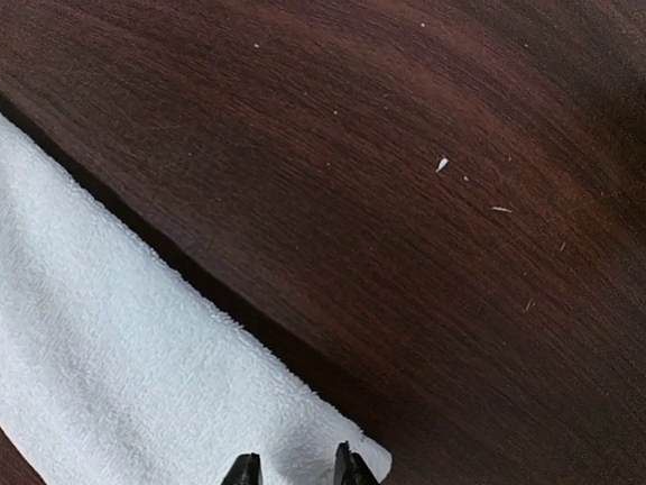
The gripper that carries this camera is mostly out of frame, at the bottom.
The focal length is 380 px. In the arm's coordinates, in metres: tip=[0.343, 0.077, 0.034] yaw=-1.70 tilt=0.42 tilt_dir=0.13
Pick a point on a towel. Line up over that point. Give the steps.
Towel: at (126, 387)
Going straight down, the gripper lands at: (304, 445)
Offset right in the image: about -0.061 m
Offset up in the image: about 0.013 m
Image right, in the arm's axes = (cos(yaw), sin(yaw)) = (cos(-1.70), sin(-1.70)) = (-0.129, -0.992)
Image up, in the arm's axes = (-sin(yaw), cos(yaw)) = (0.992, -0.129)
Move = offset right * image right + offset up * image up = -0.061 * (-0.129, -0.992) + 0.013 * (0.992, -0.129) = (0.021, 0.059) m
Target = tip + move = (0.343, 0.077) + (0.021, 0.059) = (0.364, 0.136) m
Distance to move = sqrt(0.021^2 + 0.059^2) = 0.063 m
Already lined up (within 0.02 m)? 0.063 >= 0.02, so no
